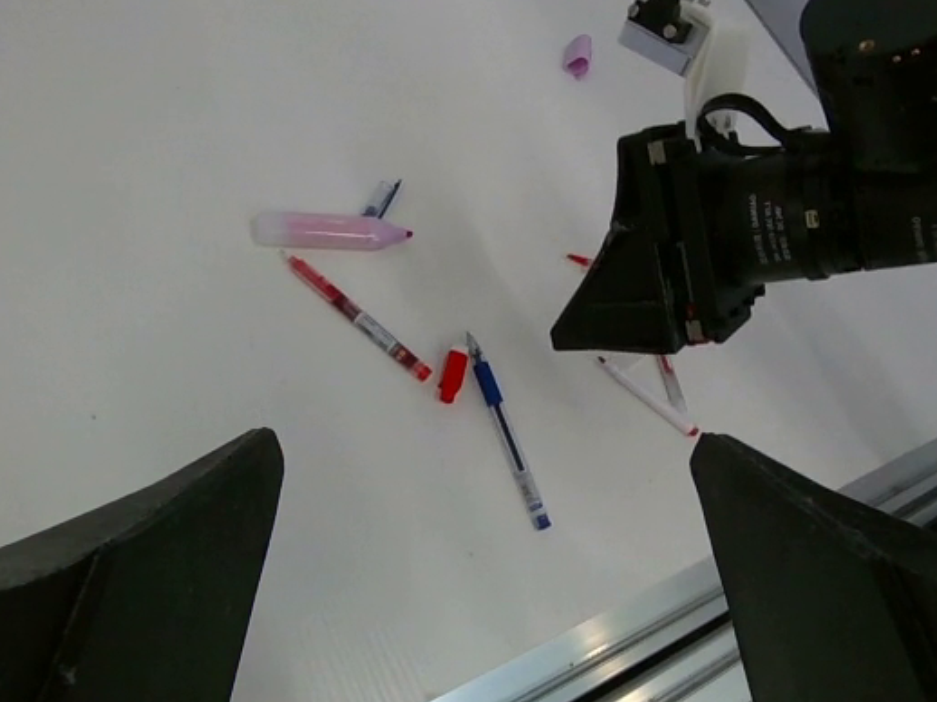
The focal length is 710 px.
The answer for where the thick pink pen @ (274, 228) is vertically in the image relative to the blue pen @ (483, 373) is up.
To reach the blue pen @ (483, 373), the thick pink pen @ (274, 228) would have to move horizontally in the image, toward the right.
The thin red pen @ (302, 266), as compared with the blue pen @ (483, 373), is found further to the left in the image.
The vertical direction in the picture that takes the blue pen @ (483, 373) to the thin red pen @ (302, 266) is up.
